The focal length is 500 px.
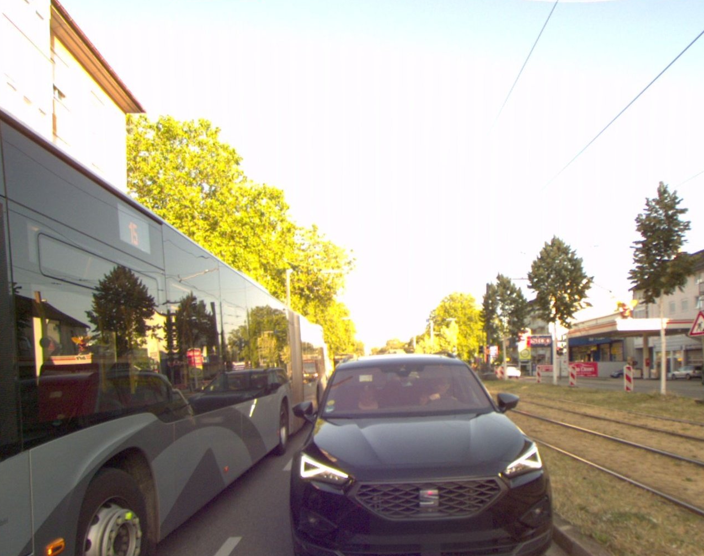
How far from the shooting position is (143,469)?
3.50 meters

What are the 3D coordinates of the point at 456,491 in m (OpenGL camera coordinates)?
(0.63, -1.29, -2.84)

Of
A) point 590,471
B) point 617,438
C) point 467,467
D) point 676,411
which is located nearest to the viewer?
point 467,467

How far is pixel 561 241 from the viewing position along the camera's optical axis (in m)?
28.0

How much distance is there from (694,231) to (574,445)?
37.9 ft

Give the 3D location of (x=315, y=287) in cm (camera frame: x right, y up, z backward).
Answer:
(-386, -128, -5528)

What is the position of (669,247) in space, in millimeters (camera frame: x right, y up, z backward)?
(10809, 939, -17222)

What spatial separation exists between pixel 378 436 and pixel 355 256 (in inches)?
1838

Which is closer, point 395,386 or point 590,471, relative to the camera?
point 395,386

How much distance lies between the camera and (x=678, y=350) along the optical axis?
57.3m

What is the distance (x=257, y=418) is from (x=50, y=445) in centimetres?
407

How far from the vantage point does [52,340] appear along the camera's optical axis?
664cm

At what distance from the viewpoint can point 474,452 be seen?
342 cm

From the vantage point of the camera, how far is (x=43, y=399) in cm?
301

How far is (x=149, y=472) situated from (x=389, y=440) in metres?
1.80

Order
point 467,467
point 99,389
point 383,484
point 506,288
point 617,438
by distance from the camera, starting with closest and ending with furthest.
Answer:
point 383,484 → point 467,467 → point 99,389 → point 617,438 → point 506,288

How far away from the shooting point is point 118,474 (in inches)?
118

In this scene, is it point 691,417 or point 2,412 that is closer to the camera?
point 2,412

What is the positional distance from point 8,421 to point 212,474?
301 centimetres

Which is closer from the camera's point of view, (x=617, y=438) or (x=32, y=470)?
(x=32, y=470)

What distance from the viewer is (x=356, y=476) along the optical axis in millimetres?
3028

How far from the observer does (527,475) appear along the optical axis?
309 cm

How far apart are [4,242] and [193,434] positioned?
8.25 feet
